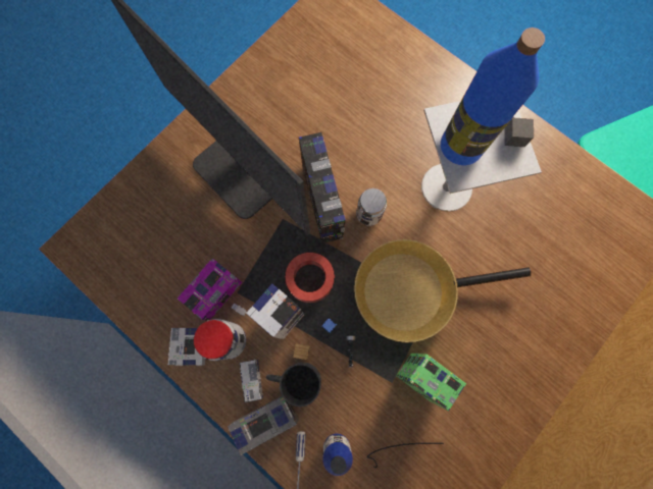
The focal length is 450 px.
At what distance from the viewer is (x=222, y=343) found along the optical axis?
0.908 m

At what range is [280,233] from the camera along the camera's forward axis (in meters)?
1.116

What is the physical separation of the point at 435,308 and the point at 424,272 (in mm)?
89

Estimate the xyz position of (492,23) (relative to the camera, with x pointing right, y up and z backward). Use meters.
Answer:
(0.770, 1.025, -2.071)

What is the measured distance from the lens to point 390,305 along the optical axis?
1.071 m

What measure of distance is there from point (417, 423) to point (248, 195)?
2.231ft

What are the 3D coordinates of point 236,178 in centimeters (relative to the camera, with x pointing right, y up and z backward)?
(-23.1, 16.8, -114.2)

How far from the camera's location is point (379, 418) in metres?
1.019

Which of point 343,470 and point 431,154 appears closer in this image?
point 343,470

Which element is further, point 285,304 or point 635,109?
point 635,109

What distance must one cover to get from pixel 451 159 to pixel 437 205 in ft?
0.898

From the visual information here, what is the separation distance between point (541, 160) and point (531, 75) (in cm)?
60.9

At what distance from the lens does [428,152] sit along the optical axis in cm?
116.9

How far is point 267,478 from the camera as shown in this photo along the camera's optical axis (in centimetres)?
162.9

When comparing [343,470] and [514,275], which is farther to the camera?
[514,275]

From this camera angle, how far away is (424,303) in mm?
1072

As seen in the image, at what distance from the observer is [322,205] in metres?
0.961
